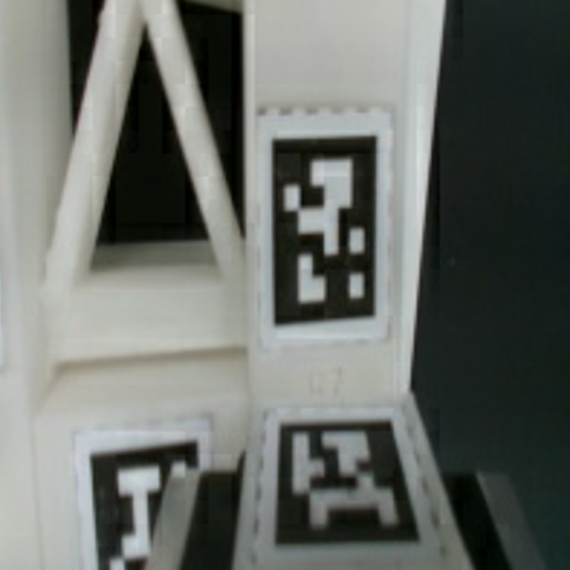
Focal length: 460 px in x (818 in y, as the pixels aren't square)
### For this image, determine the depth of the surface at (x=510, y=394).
Roughly 19.8 cm

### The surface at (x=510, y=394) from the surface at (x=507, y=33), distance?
Roughly 8.7 cm

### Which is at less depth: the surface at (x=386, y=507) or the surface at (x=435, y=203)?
The surface at (x=386, y=507)

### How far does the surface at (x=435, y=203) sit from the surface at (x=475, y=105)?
Roughly 2.7 cm

